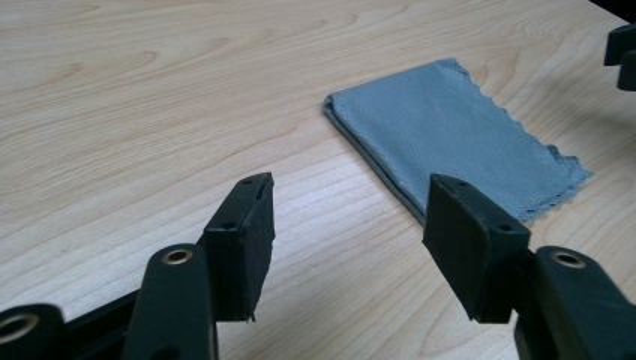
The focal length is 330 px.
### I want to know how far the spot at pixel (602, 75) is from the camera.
Around 0.297 m

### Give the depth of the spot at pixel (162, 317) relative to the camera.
Around 0.051 m

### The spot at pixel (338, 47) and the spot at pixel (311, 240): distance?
Around 0.162 m

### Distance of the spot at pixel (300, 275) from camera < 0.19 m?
Yes

